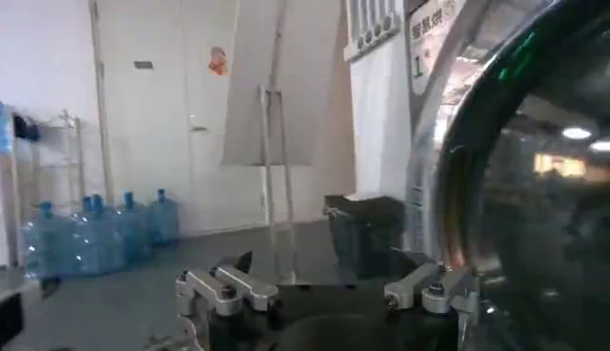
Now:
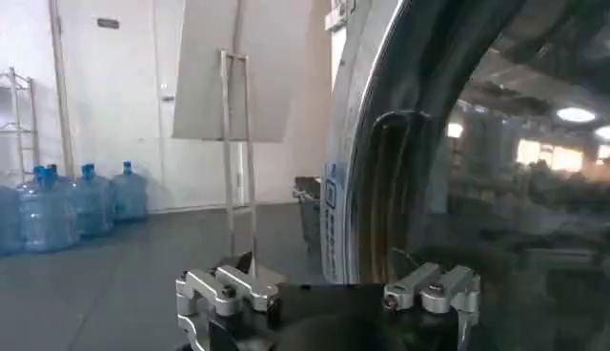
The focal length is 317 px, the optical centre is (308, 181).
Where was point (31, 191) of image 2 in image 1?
[85, 219]
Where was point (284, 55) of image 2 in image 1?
[313, 87]
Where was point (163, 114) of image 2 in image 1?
[193, 144]
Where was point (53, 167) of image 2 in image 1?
[98, 197]
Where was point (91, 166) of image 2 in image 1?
[132, 194]
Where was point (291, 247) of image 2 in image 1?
[321, 261]
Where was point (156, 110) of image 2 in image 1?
[186, 140]
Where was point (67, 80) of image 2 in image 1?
[108, 117]
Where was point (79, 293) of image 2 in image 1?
[140, 308]
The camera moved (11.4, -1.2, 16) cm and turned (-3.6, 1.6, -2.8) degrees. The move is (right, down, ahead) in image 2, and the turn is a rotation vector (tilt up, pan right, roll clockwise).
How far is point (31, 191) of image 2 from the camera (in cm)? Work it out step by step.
Match in image 1: (85, 219)
Lens distortion: small
With the camera's turn undone = (85, 219) rotated by (3.6, -1.6, 2.8) degrees = (71, 188)
Disparity in x = 71 - 31 = 40 px
Pixels from centre = 71 - 308 = -237 px
Depth = (focal length · move right - pixels from centre · move ahead) / disparity = (317 · 11.4 - (-237) · 16) / 40 = (3613.8 - (-3792)) / 40 = 7405.8 / 40 = 185.1 cm
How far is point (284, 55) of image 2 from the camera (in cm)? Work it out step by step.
Match in image 1: (313, 87)
Lens distortion: small
With the camera's turn undone = (313, 87) rotated by (3.6, -1.6, 2.8) degrees = (309, 65)
Disparity in x = 309 - 284 = 25 px
Pixels from centre = 309 - 308 = 1 px
Depth = (focal length · move right - pixels from centre · move ahead) / disparity = (317 · 11.4 - 1 · 16) / 25 = (3613.8 - 16) / 25 = 3597.8 / 25 = 143.9 cm
